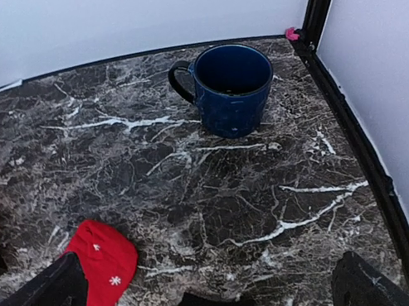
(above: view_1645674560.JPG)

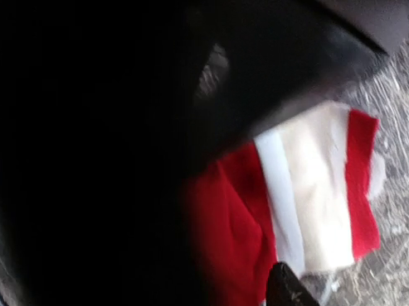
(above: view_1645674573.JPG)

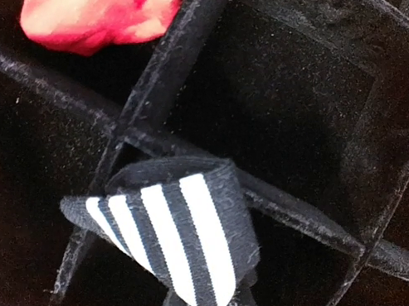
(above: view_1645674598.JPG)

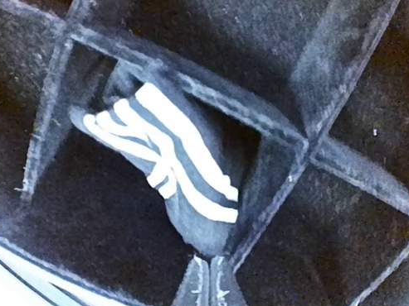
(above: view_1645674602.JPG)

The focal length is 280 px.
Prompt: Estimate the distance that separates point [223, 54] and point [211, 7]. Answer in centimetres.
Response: 2.4

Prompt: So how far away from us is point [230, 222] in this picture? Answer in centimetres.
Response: 11.6

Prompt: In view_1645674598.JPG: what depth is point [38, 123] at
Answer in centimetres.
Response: 12.9

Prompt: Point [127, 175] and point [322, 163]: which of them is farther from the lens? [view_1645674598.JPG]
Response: point [322, 163]

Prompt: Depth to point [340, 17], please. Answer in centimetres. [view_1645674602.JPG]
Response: 10.2

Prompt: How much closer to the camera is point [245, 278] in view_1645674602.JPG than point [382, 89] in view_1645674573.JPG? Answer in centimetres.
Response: 2.3

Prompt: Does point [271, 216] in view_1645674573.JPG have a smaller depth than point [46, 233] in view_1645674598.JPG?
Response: yep

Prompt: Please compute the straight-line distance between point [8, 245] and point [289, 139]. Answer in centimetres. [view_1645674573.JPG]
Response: 12.3

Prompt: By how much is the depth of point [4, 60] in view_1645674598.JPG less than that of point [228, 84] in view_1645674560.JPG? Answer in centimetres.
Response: 29.8

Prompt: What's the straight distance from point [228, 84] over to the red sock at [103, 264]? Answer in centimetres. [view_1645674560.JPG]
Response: 27.3

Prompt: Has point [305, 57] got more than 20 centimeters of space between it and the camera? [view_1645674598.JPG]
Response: nope

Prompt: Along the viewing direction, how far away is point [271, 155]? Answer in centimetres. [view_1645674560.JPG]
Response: 34.2

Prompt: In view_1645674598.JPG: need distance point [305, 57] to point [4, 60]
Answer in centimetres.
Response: 12.3

